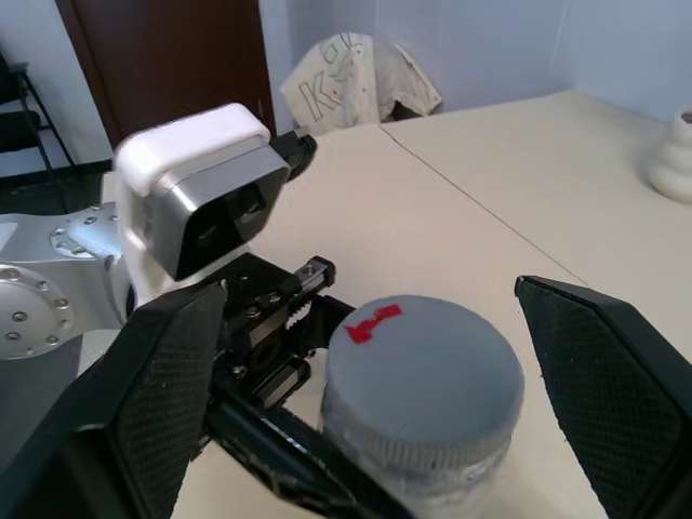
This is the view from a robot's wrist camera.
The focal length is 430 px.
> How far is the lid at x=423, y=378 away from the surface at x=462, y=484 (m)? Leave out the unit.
0.025
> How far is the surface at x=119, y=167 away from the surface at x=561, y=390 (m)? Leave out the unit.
0.119
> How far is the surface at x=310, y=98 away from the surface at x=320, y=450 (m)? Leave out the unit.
1.362
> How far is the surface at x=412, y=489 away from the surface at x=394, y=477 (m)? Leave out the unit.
0.005
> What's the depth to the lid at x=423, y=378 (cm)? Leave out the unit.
10.3
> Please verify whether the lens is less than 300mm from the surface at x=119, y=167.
Yes
